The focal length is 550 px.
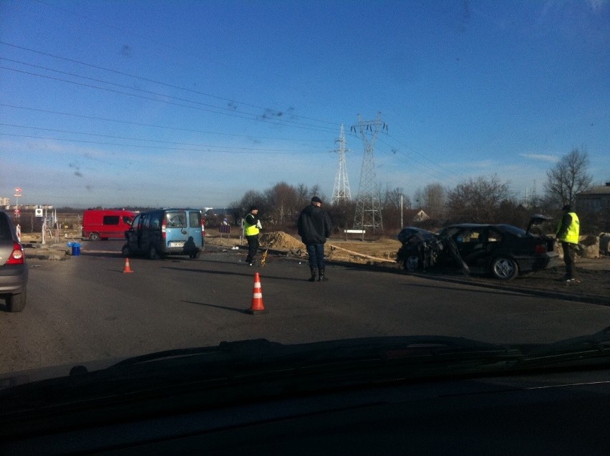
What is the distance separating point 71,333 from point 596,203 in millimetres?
58104

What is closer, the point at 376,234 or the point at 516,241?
the point at 516,241

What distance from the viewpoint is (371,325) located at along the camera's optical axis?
8.06 meters

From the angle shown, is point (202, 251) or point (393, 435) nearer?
point (393, 435)

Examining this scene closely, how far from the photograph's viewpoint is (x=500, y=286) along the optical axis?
39.0ft

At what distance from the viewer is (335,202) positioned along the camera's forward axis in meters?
66.2

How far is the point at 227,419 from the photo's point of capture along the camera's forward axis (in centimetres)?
257

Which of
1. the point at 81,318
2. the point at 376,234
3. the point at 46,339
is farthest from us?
the point at 376,234

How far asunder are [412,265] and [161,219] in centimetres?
961

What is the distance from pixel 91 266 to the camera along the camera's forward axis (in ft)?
60.3

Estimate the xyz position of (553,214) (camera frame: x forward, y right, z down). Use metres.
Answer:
(42.38, 19.04, -1.01)

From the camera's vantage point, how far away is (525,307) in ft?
31.0

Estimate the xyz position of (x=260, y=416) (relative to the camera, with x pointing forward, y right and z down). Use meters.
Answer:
(2.60, -0.21, 0.88)

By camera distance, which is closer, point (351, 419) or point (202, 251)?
point (351, 419)

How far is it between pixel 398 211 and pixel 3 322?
55890 millimetres

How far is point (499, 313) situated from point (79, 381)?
7.34 m

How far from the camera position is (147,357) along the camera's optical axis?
3641 mm

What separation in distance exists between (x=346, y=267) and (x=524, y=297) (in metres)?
7.41

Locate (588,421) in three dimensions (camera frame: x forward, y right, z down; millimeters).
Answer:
(2535, 1296, 887)

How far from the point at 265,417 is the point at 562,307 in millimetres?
8129

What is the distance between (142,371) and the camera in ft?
10.2

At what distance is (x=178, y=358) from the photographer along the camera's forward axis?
3551 millimetres

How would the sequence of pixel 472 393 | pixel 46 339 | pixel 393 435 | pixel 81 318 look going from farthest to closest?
pixel 81 318, pixel 46 339, pixel 472 393, pixel 393 435
